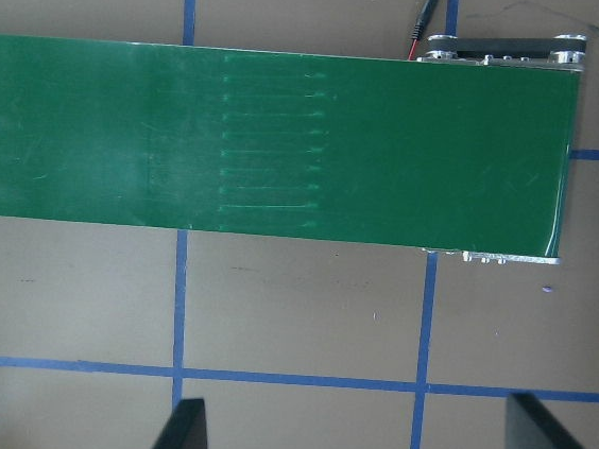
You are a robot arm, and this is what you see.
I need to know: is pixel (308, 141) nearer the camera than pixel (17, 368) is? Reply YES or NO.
YES

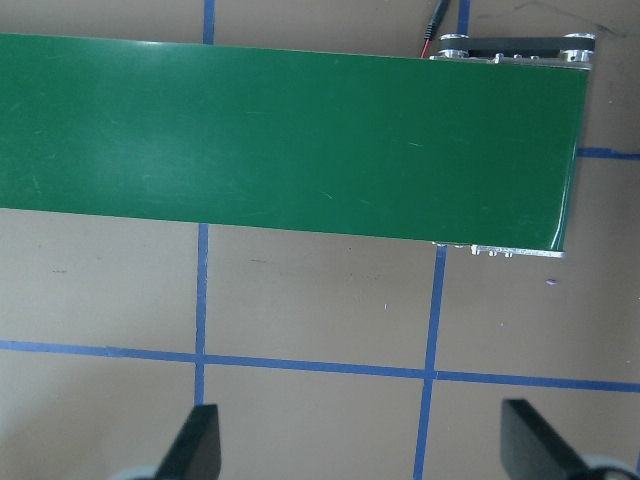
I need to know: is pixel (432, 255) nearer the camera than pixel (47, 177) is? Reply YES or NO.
NO

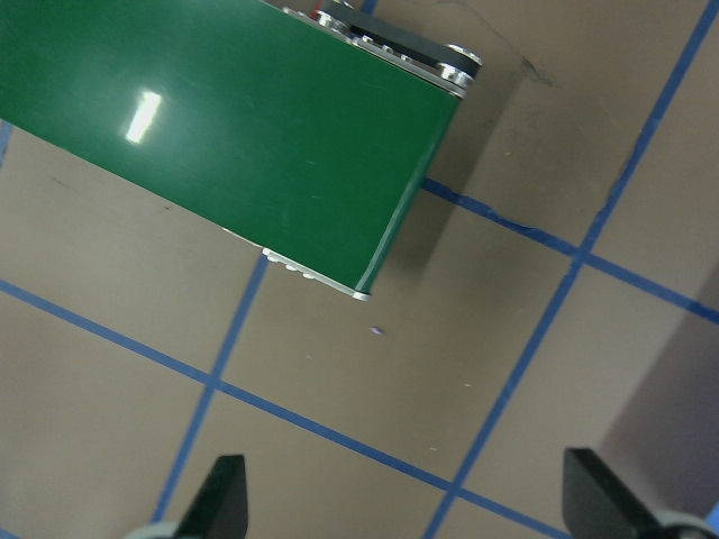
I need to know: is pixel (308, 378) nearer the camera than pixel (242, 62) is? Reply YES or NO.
NO

